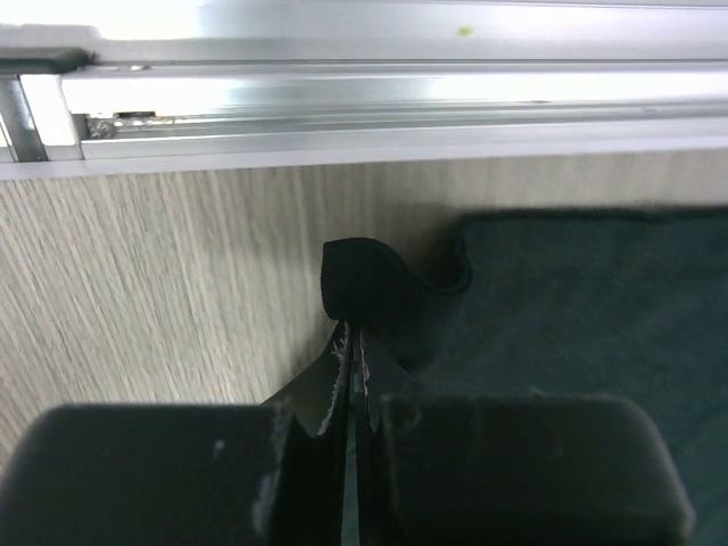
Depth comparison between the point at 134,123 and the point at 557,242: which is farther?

The point at 557,242.

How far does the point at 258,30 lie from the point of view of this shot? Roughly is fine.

Roughly 0.14 m.

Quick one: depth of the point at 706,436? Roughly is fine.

Roughly 0.27 m.

